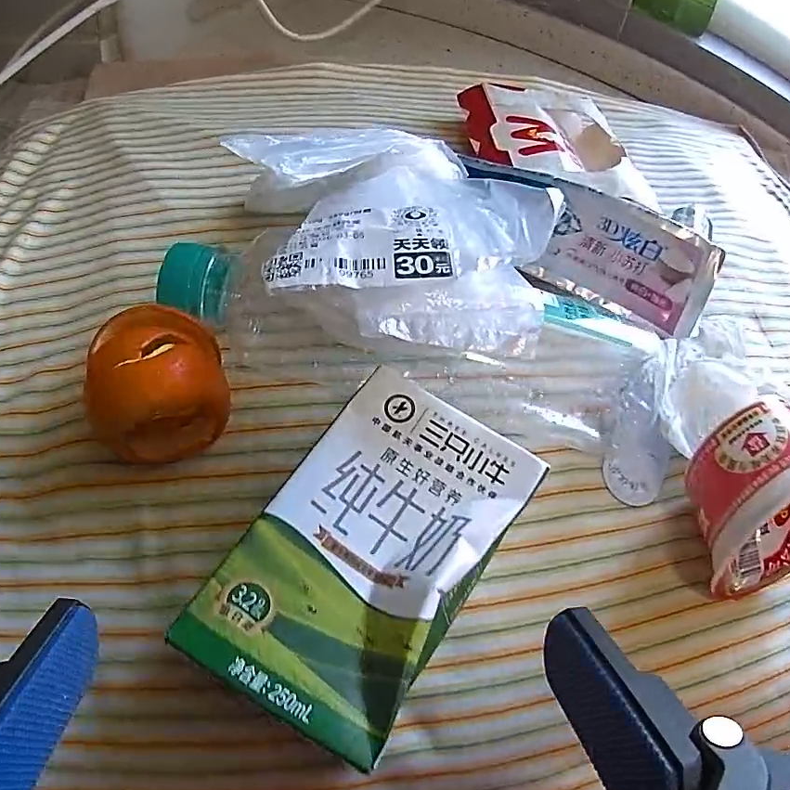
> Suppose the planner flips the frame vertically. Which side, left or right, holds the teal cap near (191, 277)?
left
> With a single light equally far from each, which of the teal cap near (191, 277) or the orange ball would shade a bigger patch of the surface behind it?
the orange ball
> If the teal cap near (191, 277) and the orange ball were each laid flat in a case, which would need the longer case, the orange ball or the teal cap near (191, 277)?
the orange ball
